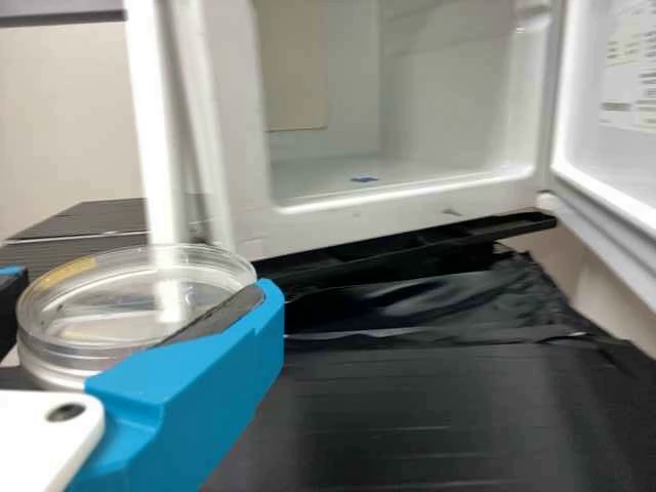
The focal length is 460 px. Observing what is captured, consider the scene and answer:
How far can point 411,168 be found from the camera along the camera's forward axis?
19.80 inches

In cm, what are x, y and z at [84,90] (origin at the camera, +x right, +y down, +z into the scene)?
(-48.0, -30.6, 91.8)

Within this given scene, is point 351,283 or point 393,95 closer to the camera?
point 351,283

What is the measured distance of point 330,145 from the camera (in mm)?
627

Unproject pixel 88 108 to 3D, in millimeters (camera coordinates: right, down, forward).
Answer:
(-477, -274, 928)

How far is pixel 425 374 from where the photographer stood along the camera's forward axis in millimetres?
282

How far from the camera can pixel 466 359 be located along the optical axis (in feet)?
0.968

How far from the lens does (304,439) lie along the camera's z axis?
0.235 m

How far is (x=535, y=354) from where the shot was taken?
0.297m

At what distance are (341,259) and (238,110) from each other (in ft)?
0.480

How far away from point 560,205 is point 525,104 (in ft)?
0.320

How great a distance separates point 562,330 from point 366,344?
134 mm

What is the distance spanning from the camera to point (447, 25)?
49.1 cm

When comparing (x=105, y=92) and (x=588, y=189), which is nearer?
(x=588, y=189)

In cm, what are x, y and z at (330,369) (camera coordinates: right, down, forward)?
(0.2, 7.8, 29.1)

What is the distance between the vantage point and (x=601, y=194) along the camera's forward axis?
0.313 metres

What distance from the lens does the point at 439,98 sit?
52.0 centimetres

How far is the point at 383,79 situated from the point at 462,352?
1.376 ft

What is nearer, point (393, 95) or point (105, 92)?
point (393, 95)

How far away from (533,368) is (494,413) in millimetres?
54

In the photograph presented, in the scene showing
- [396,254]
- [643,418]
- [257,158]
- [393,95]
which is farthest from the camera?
[393,95]

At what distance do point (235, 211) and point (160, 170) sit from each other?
0.205 feet

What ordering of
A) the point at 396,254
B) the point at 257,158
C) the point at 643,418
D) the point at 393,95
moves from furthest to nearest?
the point at 393,95 → the point at 396,254 → the point at 257,158 → the point at 643,418
